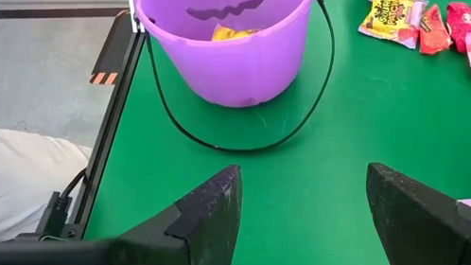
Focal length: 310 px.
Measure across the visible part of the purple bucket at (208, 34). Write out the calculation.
Actual size ≈ 13.9 cm
Edges: (150, 34), (305, 34)
Size in pixels = 305 - 150 = 155 px
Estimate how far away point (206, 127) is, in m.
0.364
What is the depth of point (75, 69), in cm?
149.7
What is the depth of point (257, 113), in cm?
37.0
